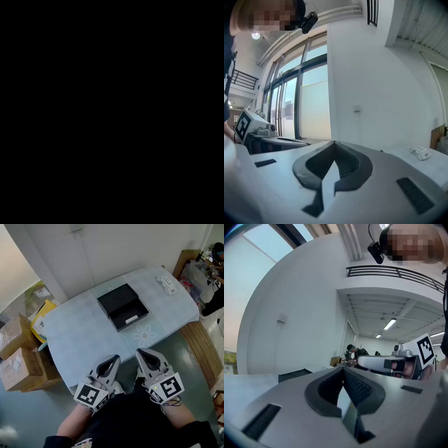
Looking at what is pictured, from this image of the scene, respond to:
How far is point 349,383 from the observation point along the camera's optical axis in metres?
0.084

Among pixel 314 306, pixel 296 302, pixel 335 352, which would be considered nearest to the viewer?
pixel 296 302

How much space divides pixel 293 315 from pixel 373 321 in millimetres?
3442

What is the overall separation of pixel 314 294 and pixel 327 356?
1363 millimetres

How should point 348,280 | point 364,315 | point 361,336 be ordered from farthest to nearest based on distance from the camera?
1. point 361,336
2. point 364,315
3. point 348,280

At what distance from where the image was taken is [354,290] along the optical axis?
137.1 cm

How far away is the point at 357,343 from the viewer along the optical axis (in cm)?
511.7

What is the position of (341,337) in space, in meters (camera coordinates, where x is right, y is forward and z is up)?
(0.214, 2.384, -0.056)

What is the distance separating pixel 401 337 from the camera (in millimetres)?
3471

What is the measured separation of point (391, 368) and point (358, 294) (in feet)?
7.229

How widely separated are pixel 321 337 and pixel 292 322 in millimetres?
625

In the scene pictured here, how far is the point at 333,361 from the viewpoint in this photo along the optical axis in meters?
1.920

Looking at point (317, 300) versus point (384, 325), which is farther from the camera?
point (384, 325)

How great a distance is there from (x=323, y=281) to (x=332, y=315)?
0.759 metres

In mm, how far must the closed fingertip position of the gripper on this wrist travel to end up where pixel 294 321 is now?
854

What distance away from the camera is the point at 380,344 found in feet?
14.808

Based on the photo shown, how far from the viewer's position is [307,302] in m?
0.854

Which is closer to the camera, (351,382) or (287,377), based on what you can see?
(351,382)

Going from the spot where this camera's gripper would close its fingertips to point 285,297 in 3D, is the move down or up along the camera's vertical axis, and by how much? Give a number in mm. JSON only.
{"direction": "up", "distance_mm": 468}

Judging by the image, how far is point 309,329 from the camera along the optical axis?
3.227ft

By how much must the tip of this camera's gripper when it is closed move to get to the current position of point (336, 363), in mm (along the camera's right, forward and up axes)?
(-16, 2015, -867)

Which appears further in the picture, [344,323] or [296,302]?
[344,323]

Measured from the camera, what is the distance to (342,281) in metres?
1.463

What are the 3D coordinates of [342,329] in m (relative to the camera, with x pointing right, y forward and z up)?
(0.243, 2.354, 0.230)

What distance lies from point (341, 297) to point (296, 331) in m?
1.672

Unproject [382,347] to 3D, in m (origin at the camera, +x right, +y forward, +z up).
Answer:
(3.614, 4.410, -0.927)

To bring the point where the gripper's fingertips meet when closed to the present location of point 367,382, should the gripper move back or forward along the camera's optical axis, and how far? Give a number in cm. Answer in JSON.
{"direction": "back", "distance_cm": 5.4}
